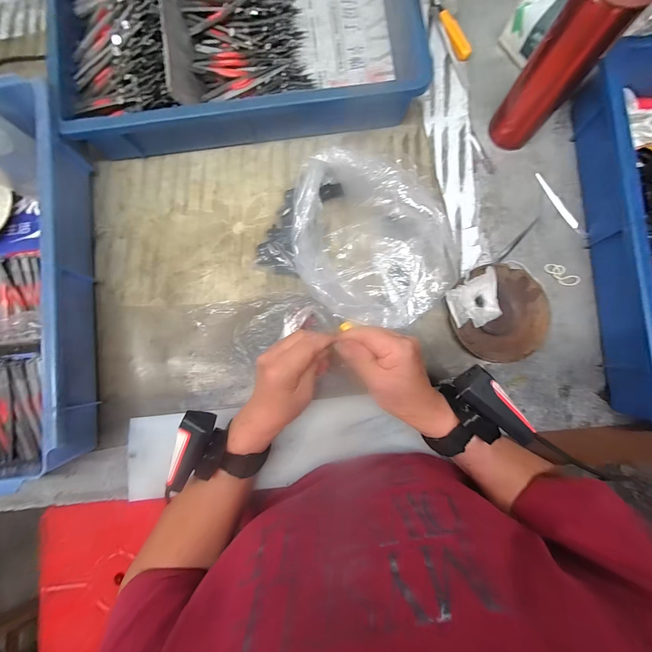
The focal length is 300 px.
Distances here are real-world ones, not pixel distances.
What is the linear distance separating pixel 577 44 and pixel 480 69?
6.26 inches

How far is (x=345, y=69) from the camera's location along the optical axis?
414 millimetres

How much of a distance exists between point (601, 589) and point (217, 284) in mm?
420

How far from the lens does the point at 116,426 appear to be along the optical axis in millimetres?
368

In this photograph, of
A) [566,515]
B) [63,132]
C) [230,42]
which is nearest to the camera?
[566,515]

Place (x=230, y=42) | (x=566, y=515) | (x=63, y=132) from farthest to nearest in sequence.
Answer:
(x=230, y=42) → (x=63, y=132) → (x=566, y=515)

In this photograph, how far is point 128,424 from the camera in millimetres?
361

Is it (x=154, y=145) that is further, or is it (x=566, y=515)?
(x=154, y=145)

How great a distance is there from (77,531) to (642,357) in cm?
83.8

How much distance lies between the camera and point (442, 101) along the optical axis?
0.408 metres

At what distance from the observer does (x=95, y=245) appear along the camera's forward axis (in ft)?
1.295

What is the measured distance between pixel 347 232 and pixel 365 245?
0.029 m

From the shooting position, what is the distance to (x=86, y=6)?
370 millimetres

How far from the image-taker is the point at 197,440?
10.71 inches

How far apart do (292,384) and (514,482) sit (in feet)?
0.720

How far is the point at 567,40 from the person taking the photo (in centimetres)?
28.8

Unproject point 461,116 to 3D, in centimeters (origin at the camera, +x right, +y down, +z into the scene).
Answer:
(18.1, -28.0, 40.4)

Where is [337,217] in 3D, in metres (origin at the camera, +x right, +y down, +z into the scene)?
(0.015, -0.143, 0.400)

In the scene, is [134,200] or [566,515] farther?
[134,200]

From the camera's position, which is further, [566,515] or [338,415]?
[338,415]

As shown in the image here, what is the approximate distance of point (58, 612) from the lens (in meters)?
0.510

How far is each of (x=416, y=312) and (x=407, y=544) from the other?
221 mm

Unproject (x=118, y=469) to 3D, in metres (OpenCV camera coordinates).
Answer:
(-0.248, 0.172, 0.362)
